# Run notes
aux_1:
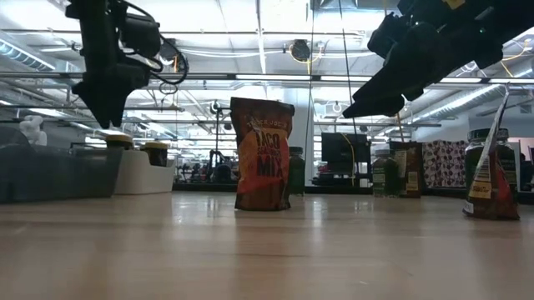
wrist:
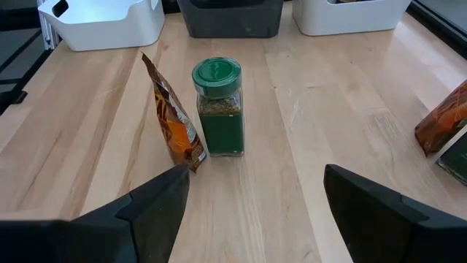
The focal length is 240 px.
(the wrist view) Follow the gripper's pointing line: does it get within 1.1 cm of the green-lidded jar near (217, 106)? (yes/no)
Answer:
no
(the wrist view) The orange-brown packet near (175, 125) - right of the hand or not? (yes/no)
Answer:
no
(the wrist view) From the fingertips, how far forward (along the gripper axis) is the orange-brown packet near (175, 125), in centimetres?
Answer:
roughly 10.4 cm
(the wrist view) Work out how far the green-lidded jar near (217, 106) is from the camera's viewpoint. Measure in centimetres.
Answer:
roughly 21.9 cm
